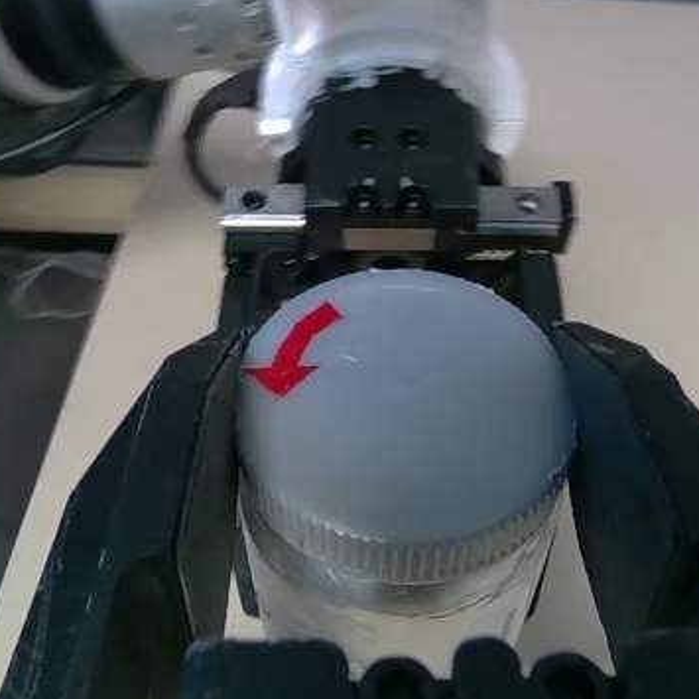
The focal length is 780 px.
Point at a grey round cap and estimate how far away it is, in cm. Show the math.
Position in the image: (404, 426)
Edge pixels: (239, 425), (573, 425)
Size in the image = 573 − 239 = 334 px
Real size ≈ 4.9 cm
Depth = focal length × real size / size in the image = 780 × 4.9 / 334 = 11.4 cm
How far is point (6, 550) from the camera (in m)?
0.510
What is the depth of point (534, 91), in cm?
53.6
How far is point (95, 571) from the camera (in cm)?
7.9
